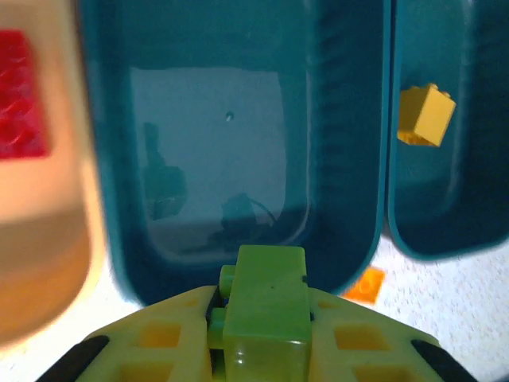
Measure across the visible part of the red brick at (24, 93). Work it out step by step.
Physical size ~ 6.3 cm
Endpoints: (24, 35), (24, 157)
Size in pixels = 157 - 35 = 122 px
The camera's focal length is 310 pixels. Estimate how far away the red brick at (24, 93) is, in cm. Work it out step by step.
Distance from the camera = focal length * physical size / size in pixels = 310 * 6.3 / 122 = 16.0 cm
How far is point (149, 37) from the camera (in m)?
0.193
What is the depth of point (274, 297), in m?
0.073
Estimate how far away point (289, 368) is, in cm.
6.5
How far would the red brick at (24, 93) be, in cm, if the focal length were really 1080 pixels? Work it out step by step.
Distance from the camera = focal length * physical size / size in pixels = 1080 * 6.3 / 122 = 55.8 cm
